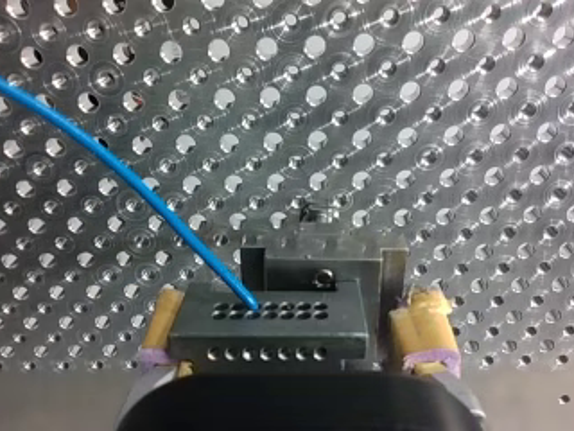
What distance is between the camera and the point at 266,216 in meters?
0.266

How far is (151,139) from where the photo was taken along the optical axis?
25.0 cm

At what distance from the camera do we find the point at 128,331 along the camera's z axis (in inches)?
11.80

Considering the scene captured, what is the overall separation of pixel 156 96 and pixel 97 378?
17.3cm

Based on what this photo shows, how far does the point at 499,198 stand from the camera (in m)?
0.255

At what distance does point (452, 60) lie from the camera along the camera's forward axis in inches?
9.01

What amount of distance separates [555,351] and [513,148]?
12.6cm

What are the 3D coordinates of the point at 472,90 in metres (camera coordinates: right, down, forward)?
(0.080, -0.054, 0.234)

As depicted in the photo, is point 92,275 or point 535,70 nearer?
point 535,70

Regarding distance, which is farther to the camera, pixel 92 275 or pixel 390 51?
pixel 92 275

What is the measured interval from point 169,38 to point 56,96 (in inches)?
2.28

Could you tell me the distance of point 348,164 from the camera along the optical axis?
0.826 feet

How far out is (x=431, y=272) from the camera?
0.904 ft

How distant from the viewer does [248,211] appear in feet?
0.870

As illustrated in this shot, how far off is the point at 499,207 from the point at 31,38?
22.2 cm

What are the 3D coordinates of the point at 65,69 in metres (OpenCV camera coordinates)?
(-0.096, -0.063, 0.238)
